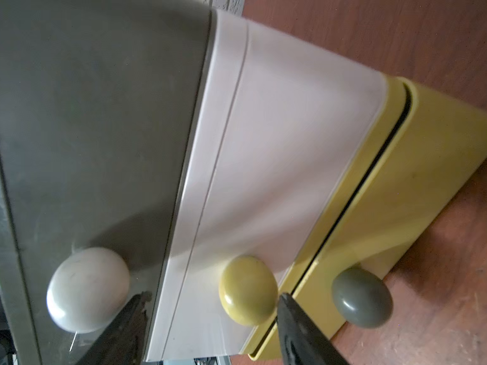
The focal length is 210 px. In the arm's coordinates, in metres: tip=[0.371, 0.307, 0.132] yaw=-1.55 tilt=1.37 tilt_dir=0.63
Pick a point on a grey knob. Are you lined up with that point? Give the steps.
Grey knob: pixel (361, 296)
Spot straight below the gripper: (338, 307)
Offset right in the image ≈ 0.012 m
Offset up in the image ≈ 0.005 m
Image right, in the arm's axes = (cos(yaw), sin(yaw)) = (cos(-1.55), sin(-1.55)) = (0.021, -1.000)
Image up, in the arm's axes = (-sin(yaw), cos(yaw)) = (1.000, 0.021)
Move = offset right × image right + offset up × image up = 0.012 × (0.021, -1.000) + 0.005 × (1.000, 0.021) = (0.005, -0.012) m
New position = tip + move = (0.371, 0.307) + (0.005, -0.012) = (0.376, 0.295) m
Distance to move = √(0.005² + (-0.012)²) = 0.013 m
Lined up (within 0.02 m)? 0.013 < 0.02, so yes
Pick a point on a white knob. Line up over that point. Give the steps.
White knob: pixel (87, 289)
Spot straight below the gripper: (338, 307)
Offset right in the image ≈ 0.012 m (measured parallel to the ground, though from here the point appears left of the landing spot)
Offset up in the image ≈ 0.005 m
Image right, in the arm's axes = (cos(yaw), sin(yaw)) = (cos(-1.55), sin(-1.55)) = (0.021, -1.000)
Image up, in the arm's axes = (-sin(yaw), cos(yaw)) = (1.000, 0.021)
Move = offset right × image right + offset up × image up = 0.012 × (0.021, -1.000) + 0.005 × (1.000, 0.021) = (0.005, -0.012) m
New position = tip + move = (0.371, 0.307) + (0.005, -0.012) = (0.376, 0.295) m
Distance to move = √(0.005² + (-0.012)²) = 0.013 m
Lined up to begin with (within 0.02 m)? 0.013 < 0.02, so yes
